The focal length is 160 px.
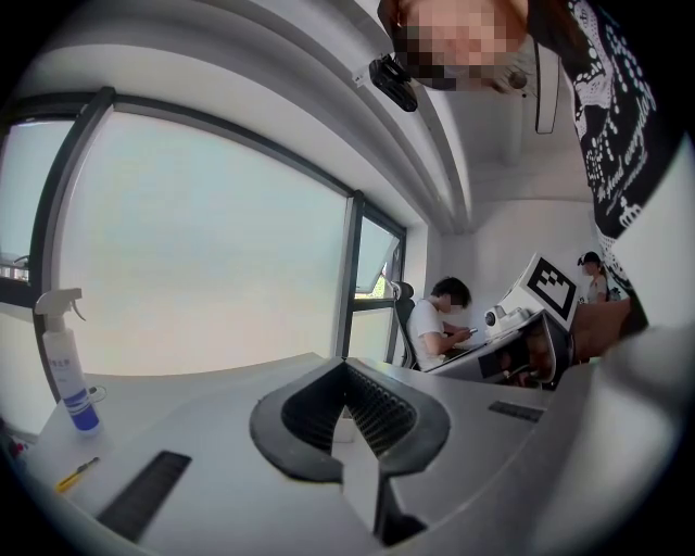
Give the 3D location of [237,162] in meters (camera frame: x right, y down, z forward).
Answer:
(-0.554, -0.588, 0.641)

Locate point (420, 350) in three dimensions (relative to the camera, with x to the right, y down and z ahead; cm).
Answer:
(53.2, 52.0, 105.4)

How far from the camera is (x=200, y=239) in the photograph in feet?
1.886

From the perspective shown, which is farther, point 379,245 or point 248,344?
point 379,245

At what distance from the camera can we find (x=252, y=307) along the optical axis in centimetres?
77.7

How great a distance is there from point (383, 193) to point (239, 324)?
131.6 cm

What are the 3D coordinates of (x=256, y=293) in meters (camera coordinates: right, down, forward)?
(-0.467, 0.085, 0.793)

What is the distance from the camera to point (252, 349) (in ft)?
2.549

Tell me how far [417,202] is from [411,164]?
0.415 metres

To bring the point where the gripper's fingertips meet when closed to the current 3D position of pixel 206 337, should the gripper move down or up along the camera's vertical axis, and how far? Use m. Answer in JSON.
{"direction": "down", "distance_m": 0.228}

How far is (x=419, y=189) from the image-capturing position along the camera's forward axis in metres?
1.380

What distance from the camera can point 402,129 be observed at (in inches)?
30.08

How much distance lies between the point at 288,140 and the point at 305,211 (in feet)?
1.408

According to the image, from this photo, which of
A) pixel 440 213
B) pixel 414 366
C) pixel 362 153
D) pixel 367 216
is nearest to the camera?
pixel 362 153

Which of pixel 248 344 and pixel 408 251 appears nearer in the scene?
pixel 248 344

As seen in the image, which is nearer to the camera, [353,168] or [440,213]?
[353,168]

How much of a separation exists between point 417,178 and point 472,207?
29.52 inches

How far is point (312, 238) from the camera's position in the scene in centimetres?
103.4

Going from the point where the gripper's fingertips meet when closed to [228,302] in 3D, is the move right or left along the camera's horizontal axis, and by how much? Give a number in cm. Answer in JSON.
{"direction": "left", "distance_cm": 57.5}

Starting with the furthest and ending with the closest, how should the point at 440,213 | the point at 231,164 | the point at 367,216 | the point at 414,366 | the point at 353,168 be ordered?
the point at 440,213, the point at 367,216, the point at 414,366, the point at 353,168, the point at 231,164

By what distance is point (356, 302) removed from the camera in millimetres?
1342

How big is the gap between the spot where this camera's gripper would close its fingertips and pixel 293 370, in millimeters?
470

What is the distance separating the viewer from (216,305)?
25.41 inches

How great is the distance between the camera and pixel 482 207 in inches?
77.37

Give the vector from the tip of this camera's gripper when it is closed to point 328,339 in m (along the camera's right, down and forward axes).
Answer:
(-0.142, 0.418, 1.085)

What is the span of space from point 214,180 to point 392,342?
2.276 metres

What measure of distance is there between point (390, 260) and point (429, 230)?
58.1cm
